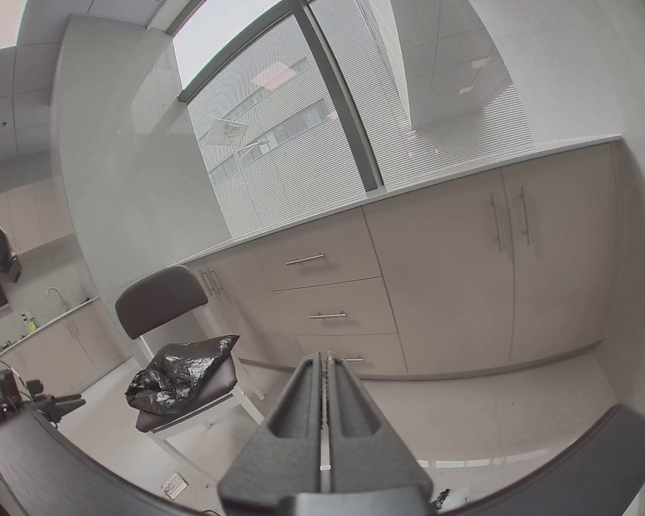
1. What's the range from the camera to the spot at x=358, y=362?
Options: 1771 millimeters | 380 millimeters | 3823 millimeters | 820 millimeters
820 millimeters
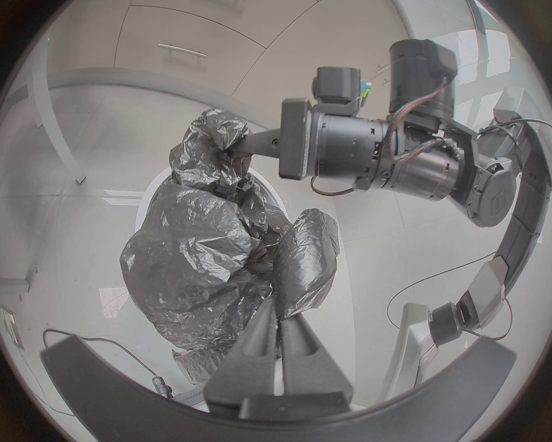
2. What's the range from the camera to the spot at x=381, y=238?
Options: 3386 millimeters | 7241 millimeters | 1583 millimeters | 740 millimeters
740 millimeters
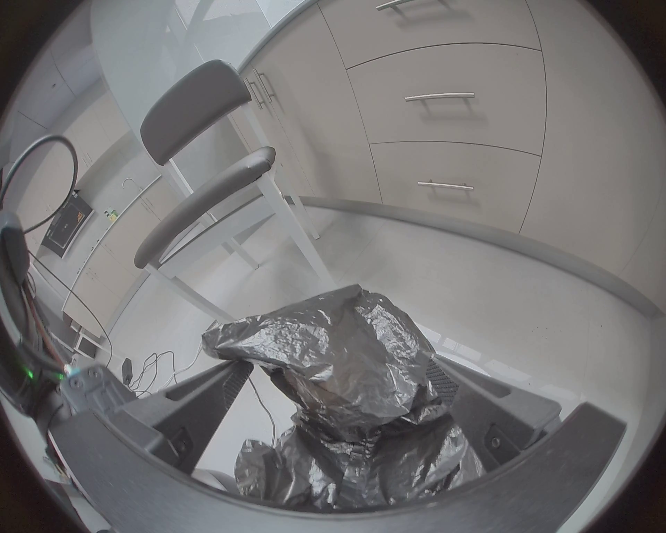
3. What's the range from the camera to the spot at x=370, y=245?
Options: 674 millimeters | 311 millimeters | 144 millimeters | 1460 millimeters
674 millimeters
